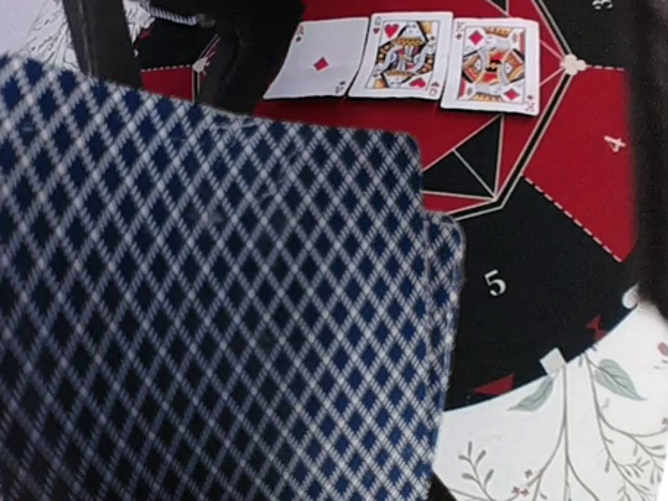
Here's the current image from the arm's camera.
Input: Please tell me the depth of the spot at (340, 374) as seen from the camera. Answer in centimeters.
Output: about 6.3 cm
Input: which one is more distant the spot at (535, 443) or the spot at (378, 114)
Output: the spot at (378, 114)
Input: What distance separates the spot at (397, 59) from the camera? Answer in centimeters.
Output: about 33.0 cm
Input: Please determine how far apart the spot at (340, 374) and the spot at (424, 0) are. Answer in centimeters.
Output: about 34.9 cm
Input: how far away is the spot at (560, 129) from the camera in this shot
Answer in centimeters.
Output: about 28.0 cm
